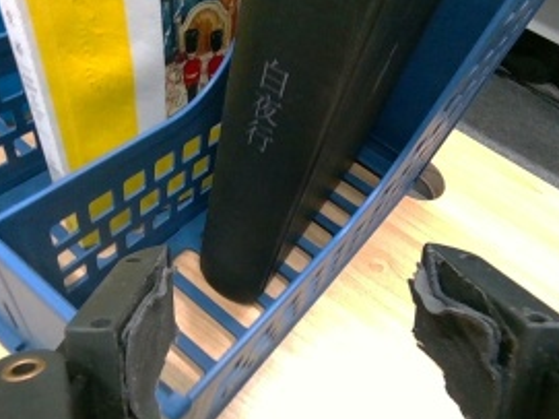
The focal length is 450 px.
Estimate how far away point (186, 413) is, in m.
0.116
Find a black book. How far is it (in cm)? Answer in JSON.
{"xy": [308, 120], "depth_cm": 14.2}
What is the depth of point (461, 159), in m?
0.355
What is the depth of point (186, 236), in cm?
25.4
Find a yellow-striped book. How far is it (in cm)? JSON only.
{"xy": [85, 67], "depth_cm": 17.4}
